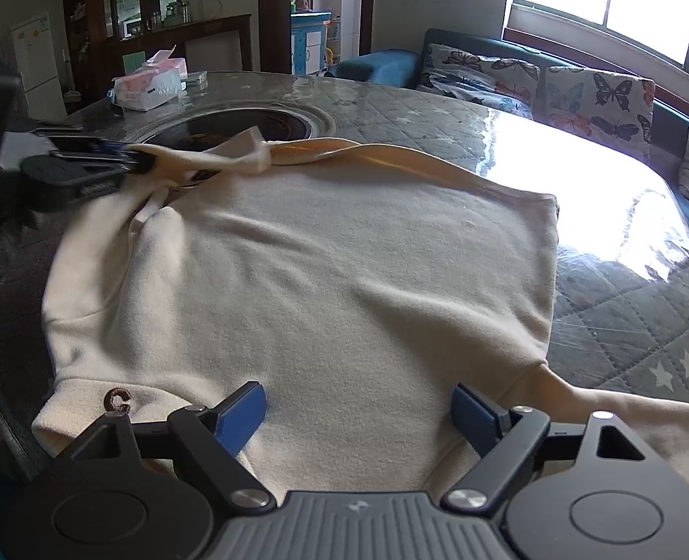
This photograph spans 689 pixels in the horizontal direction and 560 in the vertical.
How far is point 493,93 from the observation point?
1531mm

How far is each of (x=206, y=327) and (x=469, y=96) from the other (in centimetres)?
171.0

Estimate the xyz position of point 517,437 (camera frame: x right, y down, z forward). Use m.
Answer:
(0.041, 0.037, 0.076)

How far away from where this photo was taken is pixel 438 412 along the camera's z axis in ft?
0.512

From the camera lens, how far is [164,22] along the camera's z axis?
82.20 inches

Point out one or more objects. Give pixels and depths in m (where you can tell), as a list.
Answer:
- cream fleece sweatshirt [338, 276]: 0.222 m
- pink tissue box [147, 88]: 0.519 m
- round desk [631, 305]: 0.213 m
- round black glass cooktop [239, 126]

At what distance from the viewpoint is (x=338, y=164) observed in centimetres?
32.7

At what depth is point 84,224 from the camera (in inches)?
8.58

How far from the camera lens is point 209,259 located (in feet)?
0.757

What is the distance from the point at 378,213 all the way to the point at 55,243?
0.291 meters

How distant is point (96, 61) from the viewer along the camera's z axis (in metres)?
2.857

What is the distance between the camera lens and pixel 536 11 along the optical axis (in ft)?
5.845

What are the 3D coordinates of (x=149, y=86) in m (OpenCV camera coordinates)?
(-0.344, -0.345, 0.519)

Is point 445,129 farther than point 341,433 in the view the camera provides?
Yes

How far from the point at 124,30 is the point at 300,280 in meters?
4.970

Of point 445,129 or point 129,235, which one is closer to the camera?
point 129,235

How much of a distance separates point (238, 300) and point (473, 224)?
176 mm

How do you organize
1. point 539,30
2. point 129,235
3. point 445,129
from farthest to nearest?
point 539,30 > point 445,129 > point 129,235
